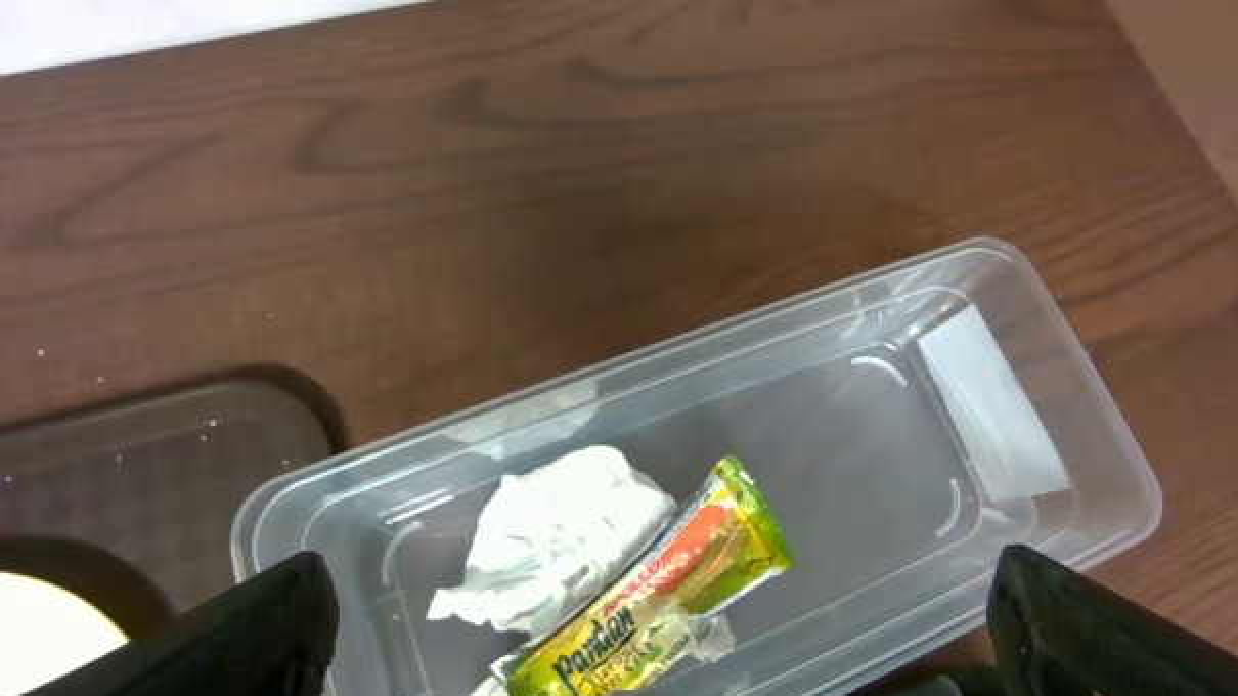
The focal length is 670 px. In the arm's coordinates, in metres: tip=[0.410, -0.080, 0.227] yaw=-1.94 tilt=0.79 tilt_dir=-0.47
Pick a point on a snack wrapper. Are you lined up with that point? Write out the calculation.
Snack wrapper: pixel (721, 551)
Where the gripper would land if it went straight down: (603, 610)
Offset right in the picture ≈ 0.049 m
Offset up in the picture ≈ 0.024 m
Picture right, in the arm's axes = (cos(yaw), sin(yaw)) = (cos(-1.94), sin(-1.94)) = (-0.361, -0.933)
Picture up, in the arm's axes = (-sin(yaw), cos(yaw)) = (0.933, -0.361)
Move = offset right × picture right + offset up × picture up = 0.049 × (-0.361, -0.933) + 0.024 × (0.933, -0.361) = (0.005, -0.054) m
Target = tip + move = (0.410, -0.080) + (0.005, -0.054) = (0.415, -0.134) m
Distance to move = √(0.005² + (-0.054)²) = 0.054 m
Lined up (within 0.02 m)? 0.054 ≥ 0.02, so no
